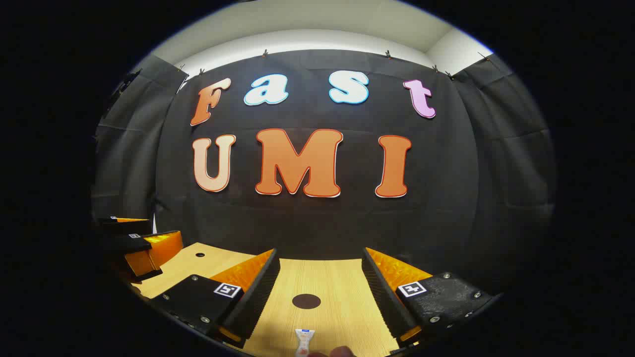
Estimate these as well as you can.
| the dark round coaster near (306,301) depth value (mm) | 358 |
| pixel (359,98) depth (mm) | 604 |
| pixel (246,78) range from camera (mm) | 586 |
